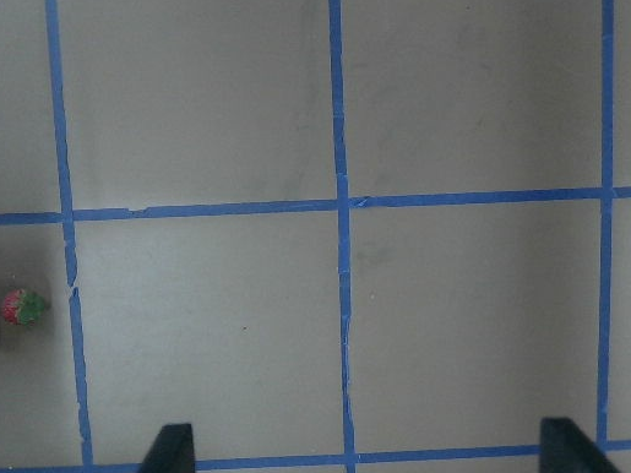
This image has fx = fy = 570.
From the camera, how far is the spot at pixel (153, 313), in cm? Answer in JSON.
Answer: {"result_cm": 51.7}
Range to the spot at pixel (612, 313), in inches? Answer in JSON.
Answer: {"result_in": 20.5}
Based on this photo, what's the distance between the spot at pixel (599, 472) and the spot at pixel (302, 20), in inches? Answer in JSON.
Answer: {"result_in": 17.4}
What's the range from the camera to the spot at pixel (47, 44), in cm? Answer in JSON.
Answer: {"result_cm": 48.5}
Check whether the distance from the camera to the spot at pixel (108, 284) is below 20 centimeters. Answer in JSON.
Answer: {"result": false}
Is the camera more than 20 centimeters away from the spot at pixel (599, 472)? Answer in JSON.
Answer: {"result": false}
